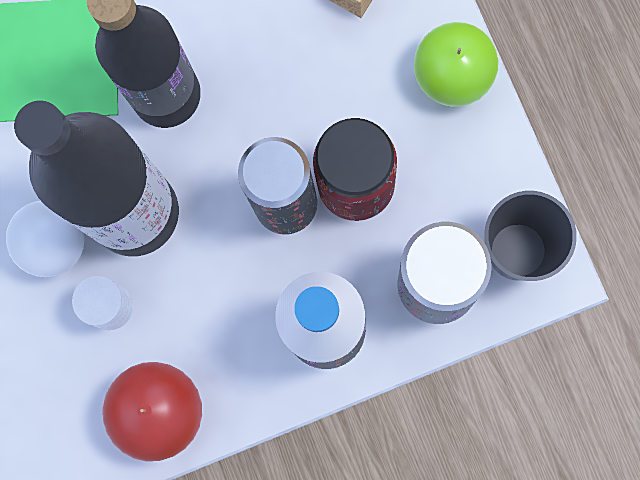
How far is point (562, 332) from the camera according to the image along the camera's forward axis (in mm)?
1841

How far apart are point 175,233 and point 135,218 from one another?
0.421 feet

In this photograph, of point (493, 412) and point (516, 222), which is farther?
point (493, 412)

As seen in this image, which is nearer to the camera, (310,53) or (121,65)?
(121,65)

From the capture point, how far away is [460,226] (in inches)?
35.54

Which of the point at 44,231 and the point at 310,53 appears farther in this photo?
the point at 310,53

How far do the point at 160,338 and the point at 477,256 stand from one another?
0.284 m

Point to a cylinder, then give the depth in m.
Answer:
(102, 303), 0.976 m

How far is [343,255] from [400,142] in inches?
4.22

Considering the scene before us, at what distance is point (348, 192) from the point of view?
3.027 feet

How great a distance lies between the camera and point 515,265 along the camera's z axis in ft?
3.323

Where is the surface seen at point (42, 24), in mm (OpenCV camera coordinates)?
(-239, -185, 1061)

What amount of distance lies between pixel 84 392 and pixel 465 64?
1.342 ft

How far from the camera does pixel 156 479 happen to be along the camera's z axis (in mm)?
1003

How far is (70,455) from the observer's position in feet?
3.309

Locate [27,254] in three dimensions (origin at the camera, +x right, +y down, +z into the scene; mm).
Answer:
(-232, 11, 977)

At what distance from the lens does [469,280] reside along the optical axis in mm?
894

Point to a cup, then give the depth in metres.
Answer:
(530, 236), 1.016 metres

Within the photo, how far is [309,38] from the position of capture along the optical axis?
3.457ft
